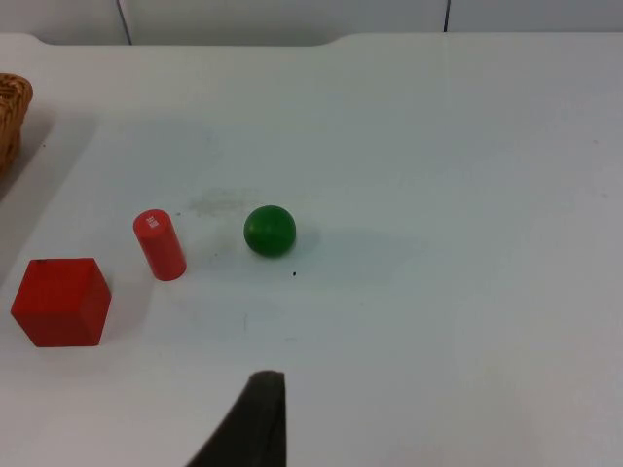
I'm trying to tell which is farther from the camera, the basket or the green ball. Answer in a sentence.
Comparing the basket with the green ball, the object at greater depth is the basket.
